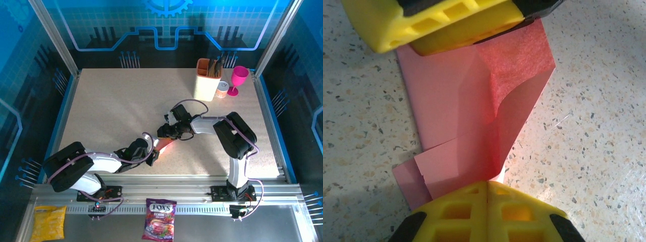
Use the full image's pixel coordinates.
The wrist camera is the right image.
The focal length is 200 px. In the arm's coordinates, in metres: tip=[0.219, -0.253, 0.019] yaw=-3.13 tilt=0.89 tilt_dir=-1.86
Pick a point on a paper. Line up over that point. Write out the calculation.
Paper: pixel (469, 116)
Spot straight below the gripper: (480, 193)
Error right in the image ≈ -0.009 m
Error up in the image ≈ 0.040 m
Image right, in the arm's axes = (cos(yaw), sin(yaw)) = (cos(-3.13), sin(-3.13)) = (-1.000, -0.012)
Image up, in the arm's axes = (-sin(yaw), cos(yaw)) = (0.012, -1.000)
Move = error right × image right + error up × image up = -0.009 × (-1.000, -0.012) + 0.040 × (0.012, -1.000) = (0.009, -0.040) m
Goal = tip + move = (0.219, -0.253) + (0.009, -0.040) = (0.228, -0.293) m
Distance to move = √(0.009² + (-0.040)²) = 0.041 m
Lined up before moving (within 0.02 m)? 0.041 ≥ 0.02, so no
